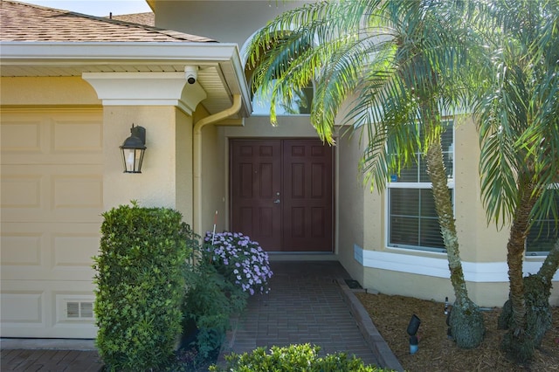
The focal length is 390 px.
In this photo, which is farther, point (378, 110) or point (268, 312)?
point (268, 312)

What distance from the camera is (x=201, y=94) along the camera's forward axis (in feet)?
15.1

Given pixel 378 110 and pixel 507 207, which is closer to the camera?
pixel 507 207

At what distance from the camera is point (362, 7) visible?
11.3 feet

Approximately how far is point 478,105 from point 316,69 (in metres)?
1.80

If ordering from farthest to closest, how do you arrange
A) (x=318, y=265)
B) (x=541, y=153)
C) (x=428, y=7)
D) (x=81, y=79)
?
(x=318, y=265), (x=81, y=79), (x=428, y=7), (x=541, y=153)

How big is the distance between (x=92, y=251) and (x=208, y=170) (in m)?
2.45

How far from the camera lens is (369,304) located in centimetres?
555

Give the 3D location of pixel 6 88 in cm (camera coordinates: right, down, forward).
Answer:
(-280, -100, 398)

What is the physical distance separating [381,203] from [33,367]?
15.9 feet

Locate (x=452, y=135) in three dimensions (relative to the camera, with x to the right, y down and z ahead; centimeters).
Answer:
(247, -72, 557)

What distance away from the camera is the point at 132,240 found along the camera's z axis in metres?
3.27

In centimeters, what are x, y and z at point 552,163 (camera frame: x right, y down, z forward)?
(182, -15, 259)

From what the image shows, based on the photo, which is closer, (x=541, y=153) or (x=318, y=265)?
(x=541, y=153)

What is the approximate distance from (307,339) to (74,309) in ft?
8.58

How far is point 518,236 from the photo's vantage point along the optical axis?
3756mm

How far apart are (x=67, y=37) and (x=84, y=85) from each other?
21.3 inches

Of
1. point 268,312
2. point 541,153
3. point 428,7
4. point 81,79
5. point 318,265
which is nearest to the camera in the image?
point 541,153

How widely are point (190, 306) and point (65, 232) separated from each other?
159cm

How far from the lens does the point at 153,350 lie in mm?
3279

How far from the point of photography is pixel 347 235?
7.57 metres

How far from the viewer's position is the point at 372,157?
11.2 ft

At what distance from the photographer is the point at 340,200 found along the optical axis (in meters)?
8.41
